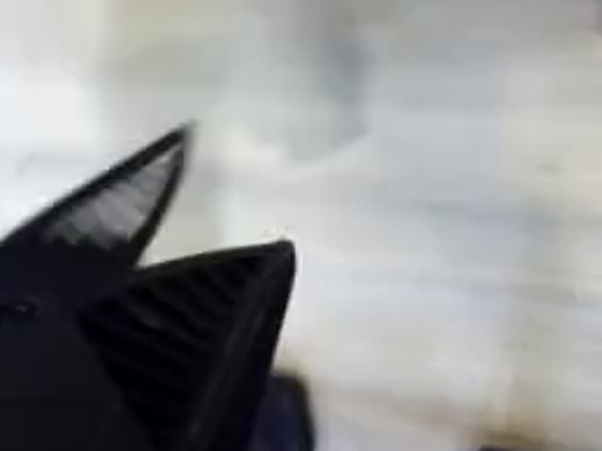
<question>How far are the spot at (40, 96) and the spot at (245, 163) from each other in meters? A rough figure will do. Tell me briefly.</question>
<answer>Around 0.16 m.</answer>
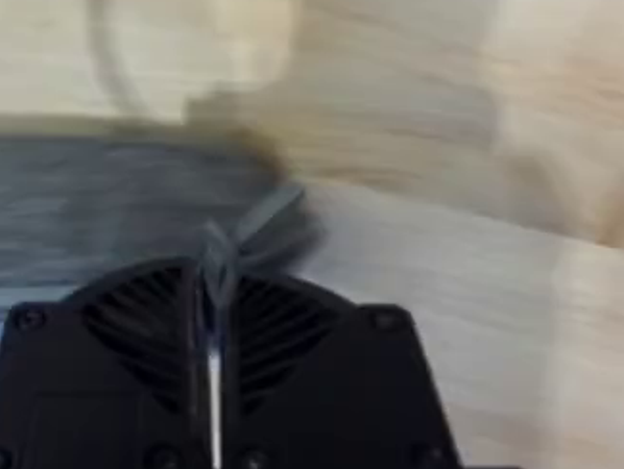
<question>How far are the spot at (511, 197) and the spot at (231, 150) from each other in meters? A rough figure will do. Tell me briefly.</question>
<answer>Around 0.11 m.</answer>
